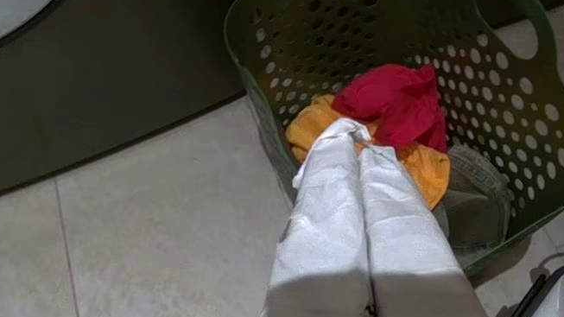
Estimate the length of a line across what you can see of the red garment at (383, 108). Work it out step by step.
Actual span ≈ 13.8 cm
Edge pixels: (335, 110), (440, 107)
Span in the image = sqrt((440 - 335)^2 + (110 - 107)^2) = 105 px
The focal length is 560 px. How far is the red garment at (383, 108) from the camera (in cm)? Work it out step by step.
Distance = focal length * actual span / span in the image = 560 * 13.8 / 105 = 73.6 cm
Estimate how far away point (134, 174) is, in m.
0.868
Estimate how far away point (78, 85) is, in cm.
73.3
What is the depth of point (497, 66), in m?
0.604
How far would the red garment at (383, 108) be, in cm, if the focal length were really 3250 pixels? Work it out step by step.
Distance = focal length * actual span / span in the image = 3250 * 13.8 / 105 = 427.1 cm
